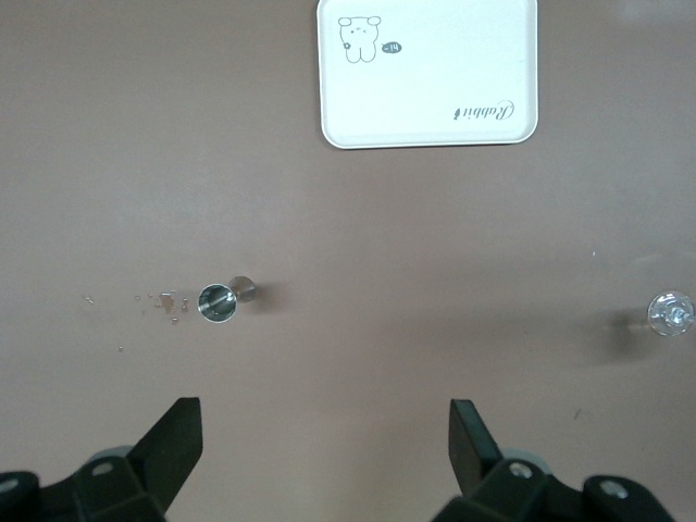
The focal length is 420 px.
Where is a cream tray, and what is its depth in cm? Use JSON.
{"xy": [429, 135], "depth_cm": 60.2}
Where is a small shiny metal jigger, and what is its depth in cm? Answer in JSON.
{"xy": [220, 301], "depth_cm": 51.6}
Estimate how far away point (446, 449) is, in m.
0.65
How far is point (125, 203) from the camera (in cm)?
61.0
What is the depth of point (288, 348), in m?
0.63
